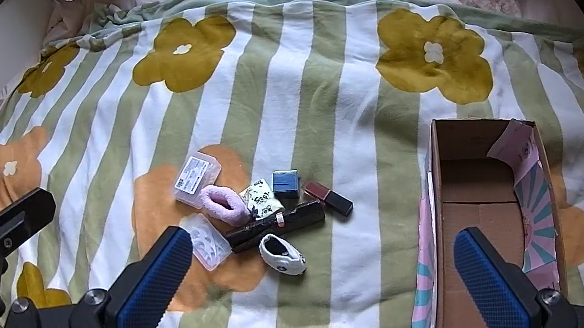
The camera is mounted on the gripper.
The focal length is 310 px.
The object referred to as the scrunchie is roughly 81 millimeters long.
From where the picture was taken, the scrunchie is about 417 millimeters away.
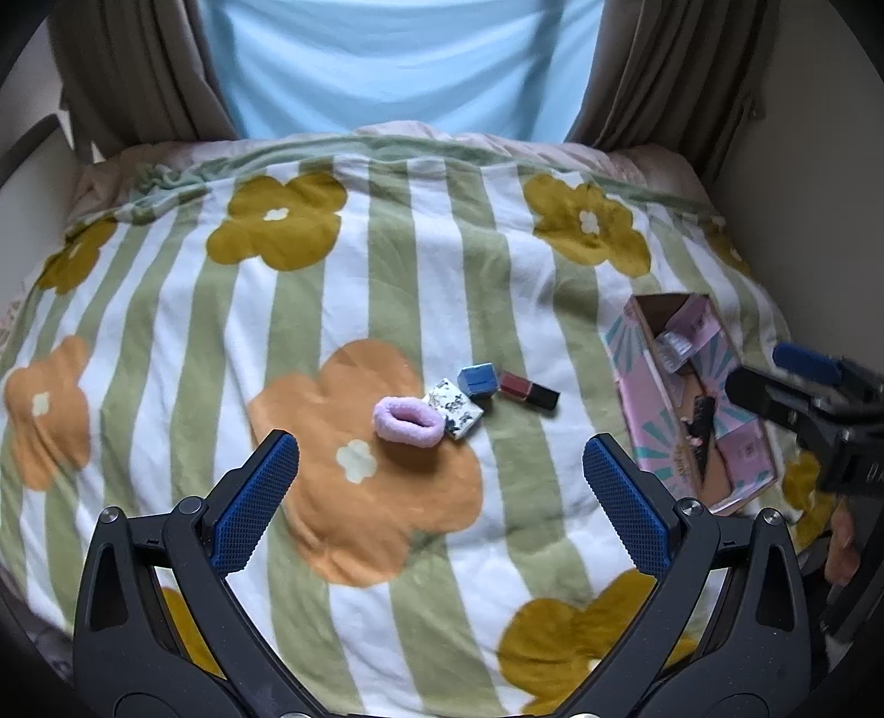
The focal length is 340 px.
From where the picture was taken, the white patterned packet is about 391 millimeters away.
